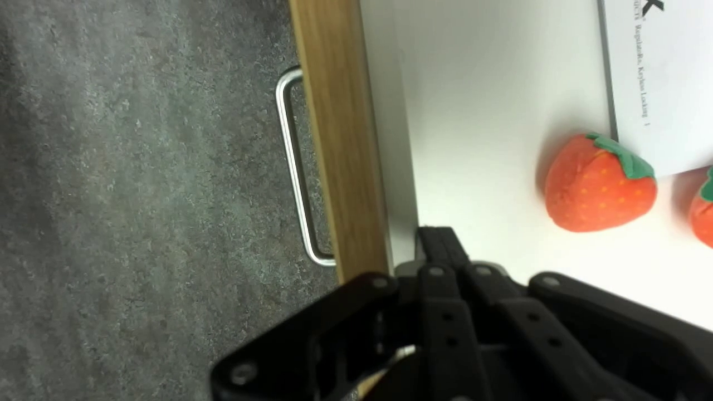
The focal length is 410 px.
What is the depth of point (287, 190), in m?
1.05
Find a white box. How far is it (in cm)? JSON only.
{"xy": [663, 72], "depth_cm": 22.0}
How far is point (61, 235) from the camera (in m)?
1.12
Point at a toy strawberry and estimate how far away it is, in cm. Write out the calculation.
Pixel: (599, 183)
Endpoints: (571, 231), (624, 149)
Span in the image = √((624 - 571)² + (231 - 149)²) = 98 px
Real span ≈ 4.9 cm
Distance from the camera = focal length × real span / span in the image = 410 × 4.9 / 98 = 20.5 cm
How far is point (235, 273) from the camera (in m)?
1.14
